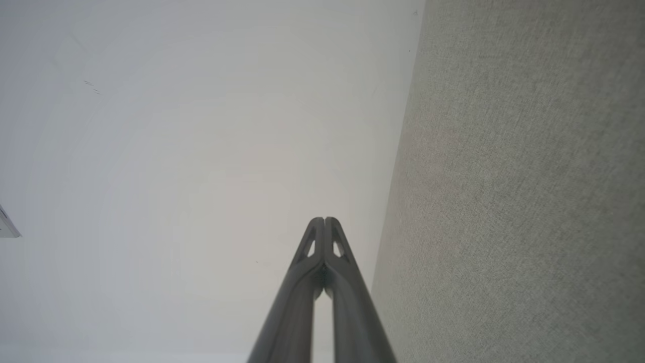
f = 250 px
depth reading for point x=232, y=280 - 75.7 cm.
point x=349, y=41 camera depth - 49.1 cm.
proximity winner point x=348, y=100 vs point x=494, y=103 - Point x=494, y=103.
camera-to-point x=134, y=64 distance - 46.7 cm.
